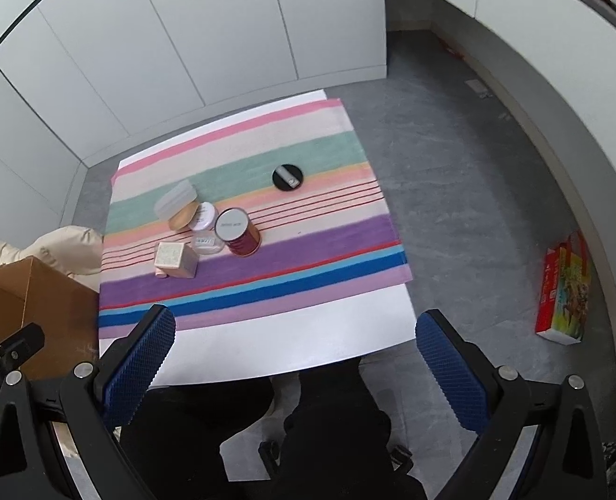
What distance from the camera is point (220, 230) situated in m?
0.41

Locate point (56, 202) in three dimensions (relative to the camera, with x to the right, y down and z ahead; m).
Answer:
(-1.328, -0.222, 1.086)

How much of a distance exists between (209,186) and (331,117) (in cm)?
28.0

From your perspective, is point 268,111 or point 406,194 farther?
point 406,194

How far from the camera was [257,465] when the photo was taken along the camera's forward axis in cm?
68.4

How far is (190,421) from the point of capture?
33.2cm

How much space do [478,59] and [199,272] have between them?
1673 mm

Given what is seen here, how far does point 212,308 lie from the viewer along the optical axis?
0.42m

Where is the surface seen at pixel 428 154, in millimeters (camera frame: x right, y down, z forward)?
(471, -360, 1008)

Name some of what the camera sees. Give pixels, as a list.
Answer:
- red printed box (564,290)

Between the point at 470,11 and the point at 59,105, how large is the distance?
1.73m

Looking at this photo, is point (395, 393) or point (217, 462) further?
point (395, 393)

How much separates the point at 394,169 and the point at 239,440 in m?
1.06

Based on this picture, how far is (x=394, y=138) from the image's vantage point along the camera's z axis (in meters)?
1.06

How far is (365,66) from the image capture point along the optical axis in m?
1.15

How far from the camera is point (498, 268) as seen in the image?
2.648 feet

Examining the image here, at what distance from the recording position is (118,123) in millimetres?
1151

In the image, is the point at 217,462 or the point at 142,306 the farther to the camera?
the point at 142,306
